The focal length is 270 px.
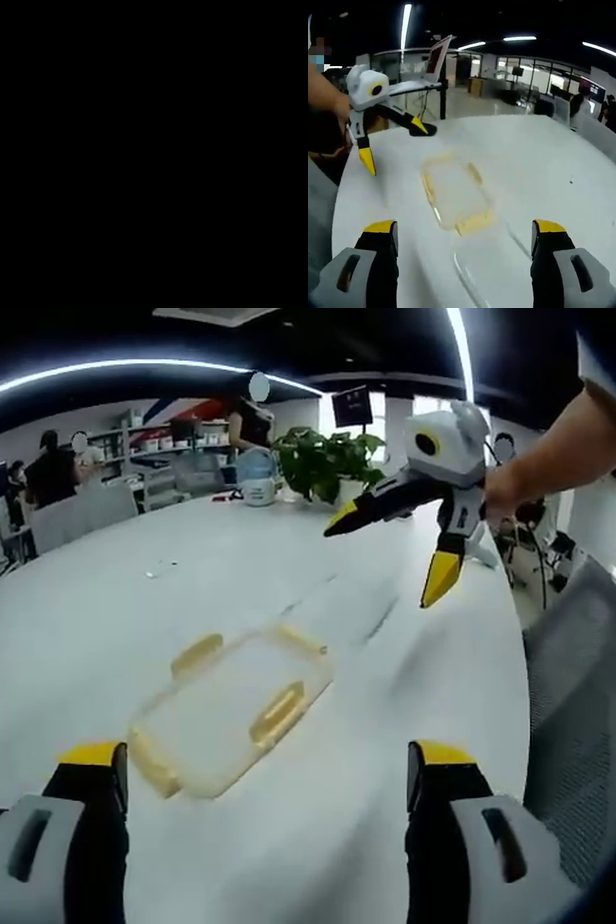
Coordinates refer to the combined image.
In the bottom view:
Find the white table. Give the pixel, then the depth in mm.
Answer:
(66, 629), 276 mm

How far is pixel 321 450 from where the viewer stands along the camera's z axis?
0.681 m

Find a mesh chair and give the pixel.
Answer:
(592, 718)

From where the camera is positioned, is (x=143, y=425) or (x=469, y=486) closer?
(x=469, y=486)

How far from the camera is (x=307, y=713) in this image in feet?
0.721

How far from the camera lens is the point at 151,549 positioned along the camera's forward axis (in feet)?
1.735

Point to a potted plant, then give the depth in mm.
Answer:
(322, 462), 693 mm

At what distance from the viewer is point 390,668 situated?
0.270 metres

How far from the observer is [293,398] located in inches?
189.27

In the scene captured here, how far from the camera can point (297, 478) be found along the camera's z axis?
2.564 feet

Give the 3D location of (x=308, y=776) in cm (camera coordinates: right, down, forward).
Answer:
(0.3, 11.4, 17.2)

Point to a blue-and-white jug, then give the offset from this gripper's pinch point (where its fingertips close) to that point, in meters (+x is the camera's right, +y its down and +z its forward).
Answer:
(255, 472), offset (-0.150, -0.540, 0.702)

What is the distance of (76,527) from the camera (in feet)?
2.212

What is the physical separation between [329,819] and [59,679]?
0.309m

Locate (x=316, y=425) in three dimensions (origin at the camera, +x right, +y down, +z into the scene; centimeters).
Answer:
(30.8, -422.9, 498.4)

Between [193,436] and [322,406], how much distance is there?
10.432 ft

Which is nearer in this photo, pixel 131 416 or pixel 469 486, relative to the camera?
pixel 469 486

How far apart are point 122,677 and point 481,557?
722mm

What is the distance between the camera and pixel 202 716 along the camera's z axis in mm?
204

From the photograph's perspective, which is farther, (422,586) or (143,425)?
(143,425)

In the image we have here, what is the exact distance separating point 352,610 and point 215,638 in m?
0.184
